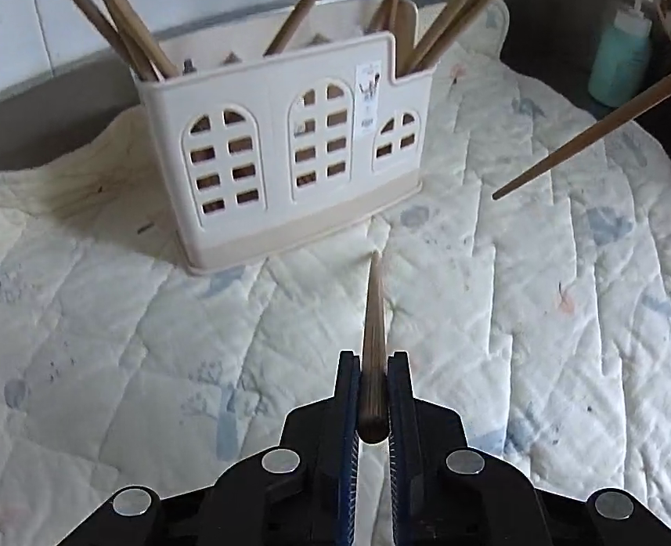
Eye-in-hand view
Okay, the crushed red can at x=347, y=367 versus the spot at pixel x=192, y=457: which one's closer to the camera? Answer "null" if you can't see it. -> null
Range to the quilt at x=607, y=326? Use centimetres. A rough figure will do. Digits only. Answer "null" if you can't see it. -> 28
Locate the holder with one point. Answer "null" if you can't see it. -> x=286, y=146
